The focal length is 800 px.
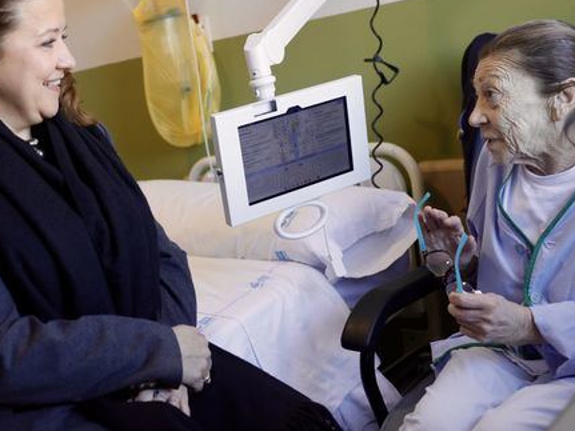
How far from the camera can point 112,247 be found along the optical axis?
142 centimetres

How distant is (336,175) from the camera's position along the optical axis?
1.83 m

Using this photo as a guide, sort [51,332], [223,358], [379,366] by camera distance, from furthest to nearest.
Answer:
1. [379,366]
2. [223,358]
3. [51,332]

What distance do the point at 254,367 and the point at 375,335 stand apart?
0.90 feet

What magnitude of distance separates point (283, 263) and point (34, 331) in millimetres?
864

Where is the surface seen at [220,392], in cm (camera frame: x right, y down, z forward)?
(-12, 33, 149)

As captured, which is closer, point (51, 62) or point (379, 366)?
point (51, 62)

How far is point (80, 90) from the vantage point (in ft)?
10.3

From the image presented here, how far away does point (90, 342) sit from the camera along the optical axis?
4.22 ft

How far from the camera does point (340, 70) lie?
234cm

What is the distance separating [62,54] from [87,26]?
5.39 feet

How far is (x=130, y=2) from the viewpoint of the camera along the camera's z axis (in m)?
2.79

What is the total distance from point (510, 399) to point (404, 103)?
1062mm

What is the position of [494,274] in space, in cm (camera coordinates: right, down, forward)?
(39, 11, 154)

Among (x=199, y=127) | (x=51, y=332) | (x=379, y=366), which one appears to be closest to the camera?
(x=51, y=332)

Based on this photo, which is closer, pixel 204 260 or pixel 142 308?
pixel 142 308

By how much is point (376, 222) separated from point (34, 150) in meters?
0.96

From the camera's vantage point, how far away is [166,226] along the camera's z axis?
2.34 metres

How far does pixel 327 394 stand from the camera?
1.82 m

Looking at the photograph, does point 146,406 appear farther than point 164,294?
No

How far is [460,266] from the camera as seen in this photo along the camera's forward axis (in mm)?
1618

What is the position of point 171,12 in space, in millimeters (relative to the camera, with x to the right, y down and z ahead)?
(-378, -661, 2591)

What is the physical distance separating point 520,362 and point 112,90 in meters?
2.03
